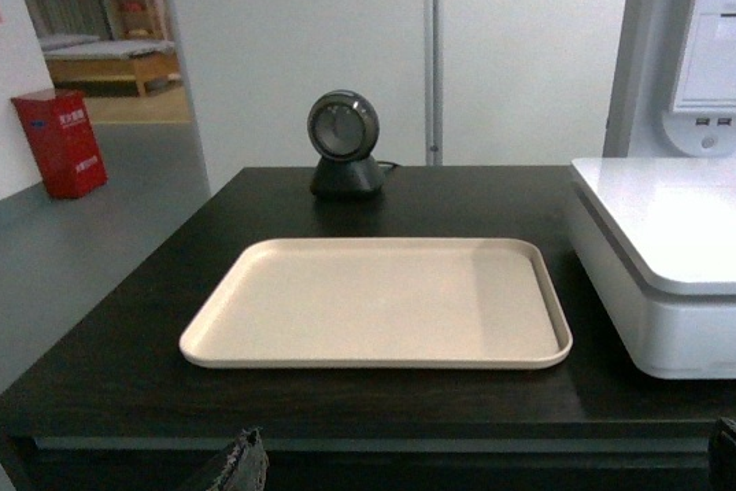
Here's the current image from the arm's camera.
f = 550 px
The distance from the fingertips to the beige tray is 40.7 cm.
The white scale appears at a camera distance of 34.7 cm.
